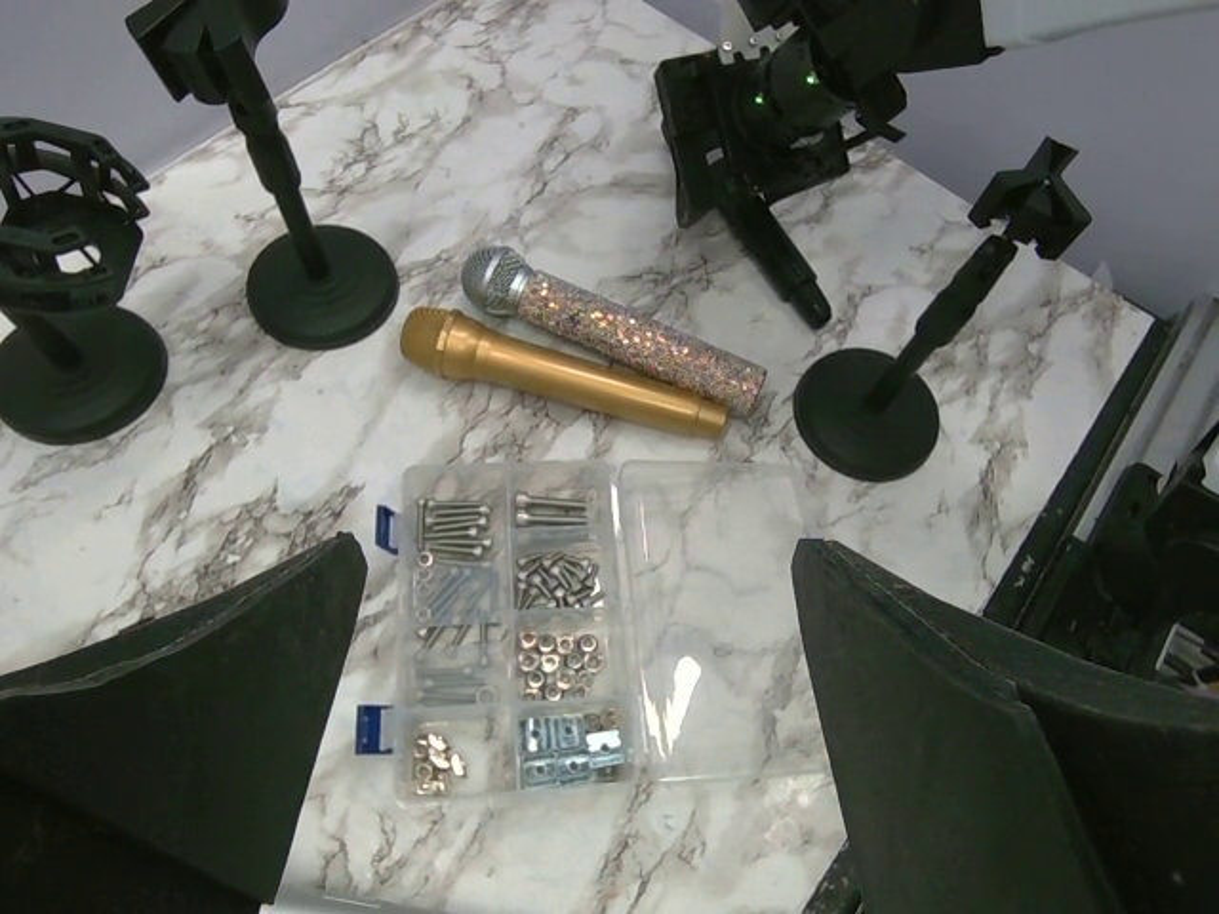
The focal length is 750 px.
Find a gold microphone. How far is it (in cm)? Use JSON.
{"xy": [446, 343], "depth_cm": 50.9}
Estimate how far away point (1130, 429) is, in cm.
58.8
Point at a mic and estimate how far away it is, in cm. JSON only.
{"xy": [501, 284], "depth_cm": 53.6}
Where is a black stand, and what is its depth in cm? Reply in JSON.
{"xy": [324, 284], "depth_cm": 55.0}
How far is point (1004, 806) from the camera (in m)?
0.072
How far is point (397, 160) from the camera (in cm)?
63.3
